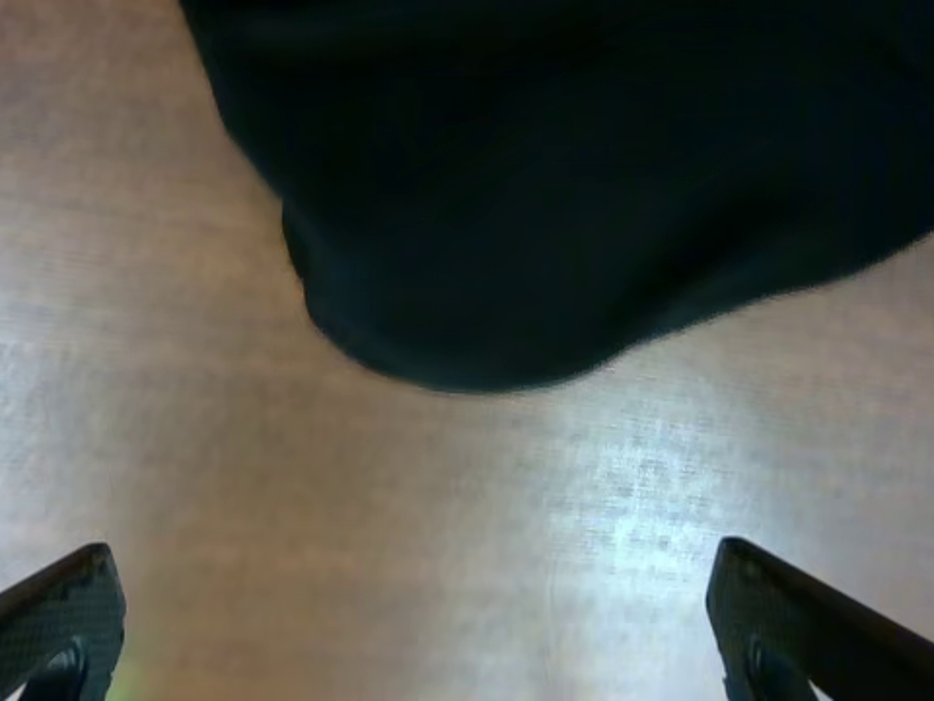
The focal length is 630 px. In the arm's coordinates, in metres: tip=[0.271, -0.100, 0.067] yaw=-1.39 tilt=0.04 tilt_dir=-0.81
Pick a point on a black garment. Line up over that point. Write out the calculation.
Black garment: pixel (567, 172)
Going straight down, the gripper lands at: (408, 351)
Gap right in the picture ≈ 0.032 m
Gap up in the picture ≈ 0.050 m
Picture right, in the arm's axes = (cos(yaw), sin(yaw)) = (cos(-1.39), sin(-1.39)) = (0.180, -0.984)
Picture up, in the arm's axes = (-sin(yaw), cos(yaw)) = (0.984, 0.180)
Move = gap right * picture right + gap up * picture up = 0.032 * (0.180, -0.984) + 0.050 * (0.984, 0.180) = (0.055, -0.022) m
Target = tip + move = (0.271, -0.100) + (0.055, -0.022) = (0.326, -0.122) m
Distance to move = sqrt(0.055^2 + (-0.022)^2) = 0.059 m
Lined up before the move (within 0.02 m)? 0.059 >= 0.02, so no
